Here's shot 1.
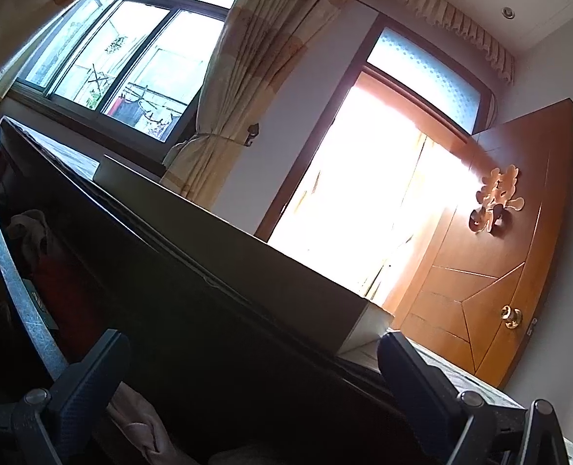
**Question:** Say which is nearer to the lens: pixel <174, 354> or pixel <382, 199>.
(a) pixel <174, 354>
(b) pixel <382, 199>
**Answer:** (a) pixel <174, 354>

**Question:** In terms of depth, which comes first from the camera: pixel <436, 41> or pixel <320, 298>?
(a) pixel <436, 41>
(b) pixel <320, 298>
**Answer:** (b) pixel <320, 298>

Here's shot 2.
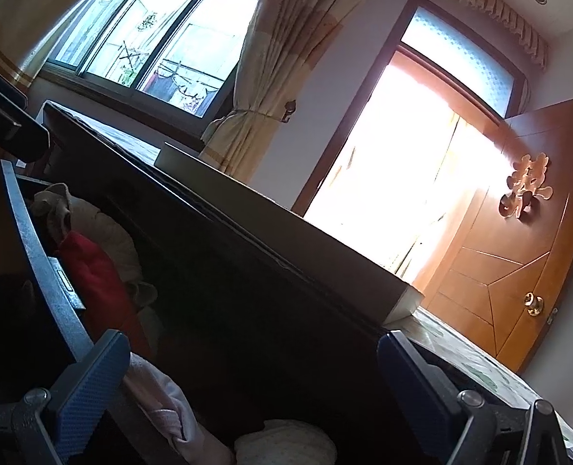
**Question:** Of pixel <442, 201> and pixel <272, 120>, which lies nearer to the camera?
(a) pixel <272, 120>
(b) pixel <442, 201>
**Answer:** (a) pixel <272, 120>

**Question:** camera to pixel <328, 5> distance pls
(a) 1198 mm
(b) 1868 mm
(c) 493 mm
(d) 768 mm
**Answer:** (a) 1198 mm

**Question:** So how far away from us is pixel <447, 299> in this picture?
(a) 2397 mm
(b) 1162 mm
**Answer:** (b) 1162 mm

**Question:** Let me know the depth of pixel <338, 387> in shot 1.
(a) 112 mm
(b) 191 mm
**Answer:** (a) 112 mm

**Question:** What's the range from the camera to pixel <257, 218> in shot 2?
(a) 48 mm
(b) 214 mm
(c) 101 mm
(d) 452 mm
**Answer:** (b) 214 mm

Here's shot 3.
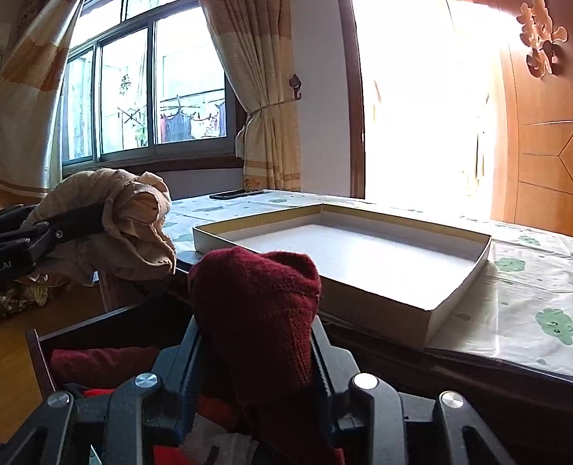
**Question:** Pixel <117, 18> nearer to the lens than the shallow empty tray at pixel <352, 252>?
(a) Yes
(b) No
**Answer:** (b) No

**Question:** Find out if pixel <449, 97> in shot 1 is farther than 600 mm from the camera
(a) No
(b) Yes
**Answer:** (b) Yes

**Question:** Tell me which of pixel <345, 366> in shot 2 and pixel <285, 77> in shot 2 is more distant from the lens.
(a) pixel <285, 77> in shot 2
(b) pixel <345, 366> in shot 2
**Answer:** (a) pixel <285, 77> in shot 2

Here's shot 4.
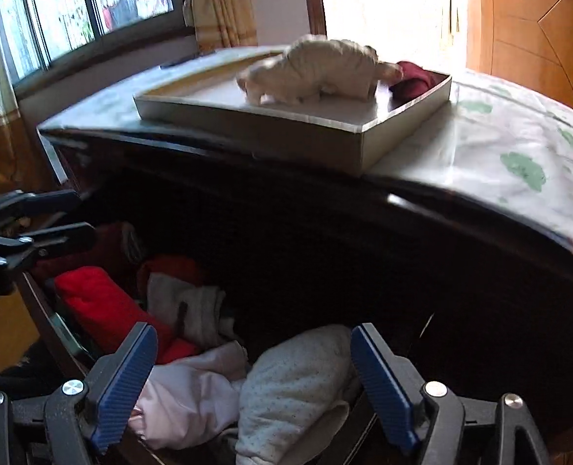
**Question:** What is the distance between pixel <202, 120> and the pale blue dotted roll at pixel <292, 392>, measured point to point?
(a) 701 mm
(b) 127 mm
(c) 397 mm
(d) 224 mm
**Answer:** (d) 224 mm

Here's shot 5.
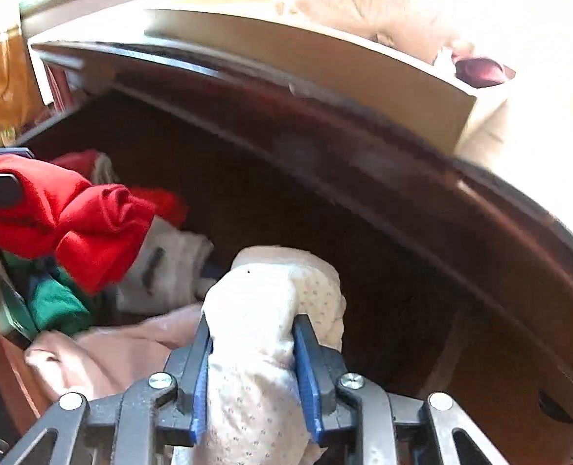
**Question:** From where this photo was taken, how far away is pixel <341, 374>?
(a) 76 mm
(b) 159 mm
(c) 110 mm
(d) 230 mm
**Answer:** (a) 76 mm

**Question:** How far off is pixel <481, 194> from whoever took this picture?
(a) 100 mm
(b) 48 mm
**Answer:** (a) 100 mm

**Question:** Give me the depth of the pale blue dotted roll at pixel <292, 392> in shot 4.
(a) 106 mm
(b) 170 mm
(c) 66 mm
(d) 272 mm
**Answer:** (b) 170 mm

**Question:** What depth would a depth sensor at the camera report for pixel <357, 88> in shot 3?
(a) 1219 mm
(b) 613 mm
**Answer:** (a) 1219 mm

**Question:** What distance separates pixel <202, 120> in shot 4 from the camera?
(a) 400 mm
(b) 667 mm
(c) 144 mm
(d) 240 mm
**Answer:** (d) 240 mm

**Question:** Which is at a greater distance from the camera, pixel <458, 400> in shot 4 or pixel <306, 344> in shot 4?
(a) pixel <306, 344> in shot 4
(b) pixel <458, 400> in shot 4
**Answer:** (a) pixel <306, 344> in shot 4

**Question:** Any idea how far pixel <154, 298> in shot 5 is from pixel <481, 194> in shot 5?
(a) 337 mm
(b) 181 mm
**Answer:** (b) 181 mm

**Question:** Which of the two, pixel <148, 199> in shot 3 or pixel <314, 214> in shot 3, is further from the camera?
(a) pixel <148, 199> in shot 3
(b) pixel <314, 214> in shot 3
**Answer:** (b) pixel <314, 214> in shot 3

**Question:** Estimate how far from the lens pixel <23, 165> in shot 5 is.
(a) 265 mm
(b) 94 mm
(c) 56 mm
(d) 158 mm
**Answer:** (b) 94 mm

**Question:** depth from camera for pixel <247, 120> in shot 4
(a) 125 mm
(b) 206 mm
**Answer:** (b) 206 mm

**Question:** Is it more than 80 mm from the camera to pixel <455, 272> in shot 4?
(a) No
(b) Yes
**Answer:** (b) Yes

